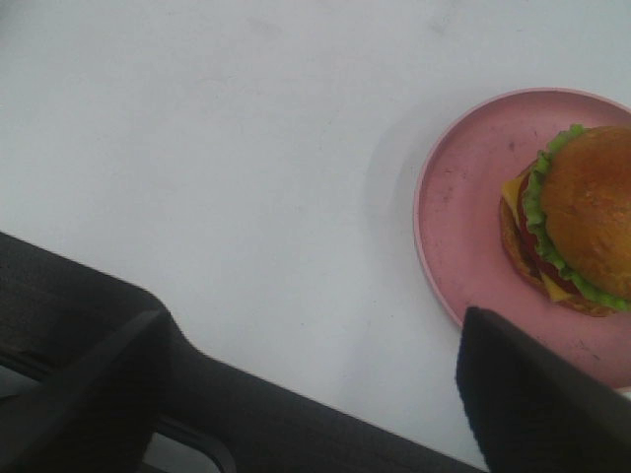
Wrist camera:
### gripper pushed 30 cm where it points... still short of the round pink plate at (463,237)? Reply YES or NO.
NO

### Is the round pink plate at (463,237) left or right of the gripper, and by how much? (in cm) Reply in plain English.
Lining my fingers up with the round pink plate at (463,237) takes a sideways move of 11.0 cm to the right.

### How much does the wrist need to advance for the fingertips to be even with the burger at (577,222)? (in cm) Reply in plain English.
Looking down the gripper's axis, the fingertips are behind the burger at (577,222) by 15.0 cm.

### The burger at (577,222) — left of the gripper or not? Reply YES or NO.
NO

